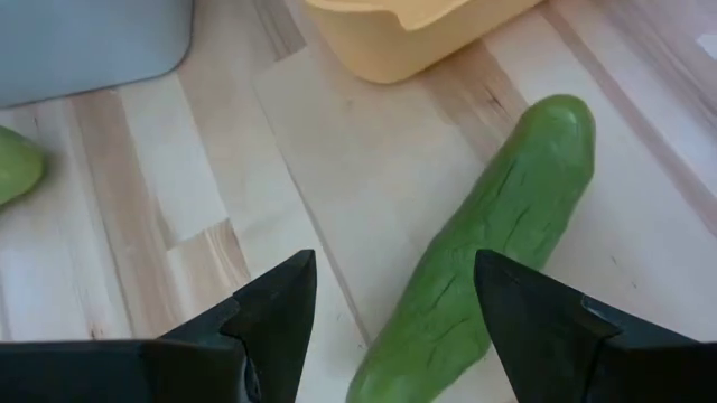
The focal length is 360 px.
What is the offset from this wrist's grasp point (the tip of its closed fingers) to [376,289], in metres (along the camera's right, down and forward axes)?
(-0.003, 0.024, 0.075)

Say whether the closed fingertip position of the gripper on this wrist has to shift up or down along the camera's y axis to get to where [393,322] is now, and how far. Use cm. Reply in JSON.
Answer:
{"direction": "down", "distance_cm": 2.9}

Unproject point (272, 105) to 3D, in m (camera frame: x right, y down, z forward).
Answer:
(-0.055, -0.061, 0.223)

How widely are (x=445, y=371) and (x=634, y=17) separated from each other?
0.680 ft

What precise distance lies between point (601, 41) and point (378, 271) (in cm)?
17.1

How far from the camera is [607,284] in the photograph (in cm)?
16.5

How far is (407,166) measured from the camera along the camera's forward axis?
19.7 centimetres

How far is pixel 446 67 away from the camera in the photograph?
207 millimetres

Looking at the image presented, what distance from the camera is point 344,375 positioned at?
17.8cm

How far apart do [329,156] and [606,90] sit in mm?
150

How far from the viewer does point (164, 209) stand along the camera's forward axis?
220 mm

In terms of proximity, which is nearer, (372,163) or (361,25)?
(361,25)

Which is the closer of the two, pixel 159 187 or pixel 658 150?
pixel 658 150

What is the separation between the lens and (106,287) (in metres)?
0.215

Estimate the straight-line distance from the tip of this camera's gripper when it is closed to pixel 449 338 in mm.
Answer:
54

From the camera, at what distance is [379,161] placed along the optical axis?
0.201 metres

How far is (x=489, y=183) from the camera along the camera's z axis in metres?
0.158

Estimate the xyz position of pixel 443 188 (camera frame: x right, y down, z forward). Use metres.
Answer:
(0.042, -0.009, 0.190)

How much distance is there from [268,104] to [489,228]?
15.2cm

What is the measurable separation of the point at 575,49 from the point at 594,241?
0.341ft

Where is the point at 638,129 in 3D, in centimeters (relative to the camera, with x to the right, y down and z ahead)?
(13.7, -3.8, 17.9)

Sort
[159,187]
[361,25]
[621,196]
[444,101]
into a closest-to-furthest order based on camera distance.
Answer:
[361,25] < [621,196] < [444,101] < [159,187]

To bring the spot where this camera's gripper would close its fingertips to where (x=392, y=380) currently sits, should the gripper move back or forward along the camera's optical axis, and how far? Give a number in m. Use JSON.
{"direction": "forward", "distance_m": 0.034}

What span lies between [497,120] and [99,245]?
248mm

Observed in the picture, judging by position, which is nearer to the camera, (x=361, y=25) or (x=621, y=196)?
(x=361, y=25)

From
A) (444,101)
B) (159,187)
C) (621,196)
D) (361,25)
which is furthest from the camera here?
(159,187)

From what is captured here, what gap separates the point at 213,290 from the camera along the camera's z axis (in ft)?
0.661
